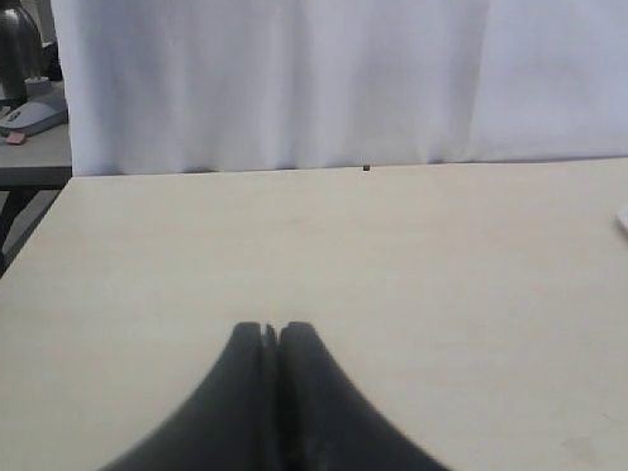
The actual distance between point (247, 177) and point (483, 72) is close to 10.4 inches.
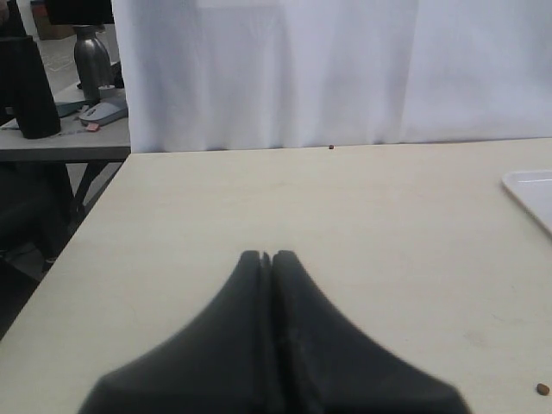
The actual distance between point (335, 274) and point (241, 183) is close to 8.8 inches.
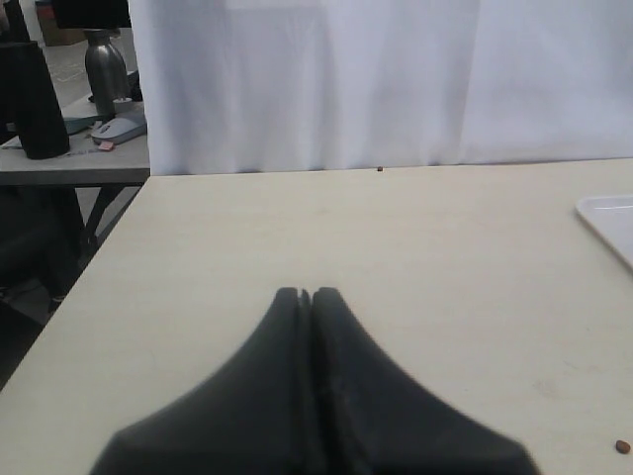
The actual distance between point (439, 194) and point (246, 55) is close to 11.6 inches.
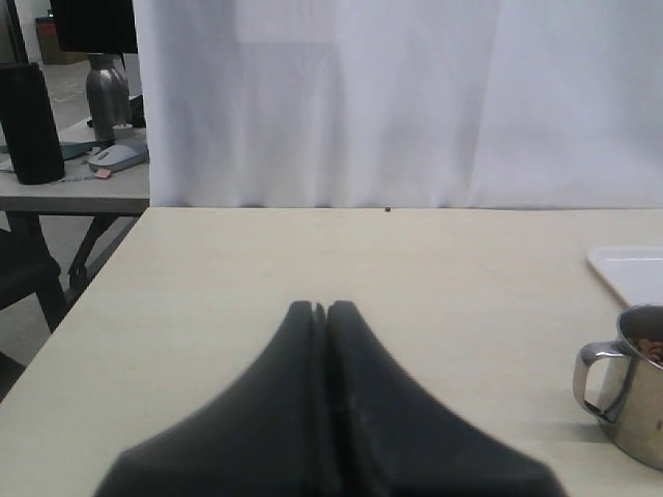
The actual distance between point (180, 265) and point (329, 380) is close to 19.1 inches.
